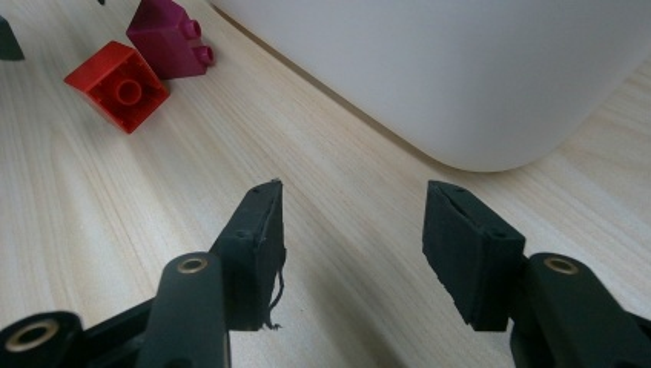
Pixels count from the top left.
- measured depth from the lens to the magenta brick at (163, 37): 0.170 meters
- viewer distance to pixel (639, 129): 0.137 meters
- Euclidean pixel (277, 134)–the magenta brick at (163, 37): 0.079 meters
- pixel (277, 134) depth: 0.162 meters
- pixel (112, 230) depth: 0.148 meters
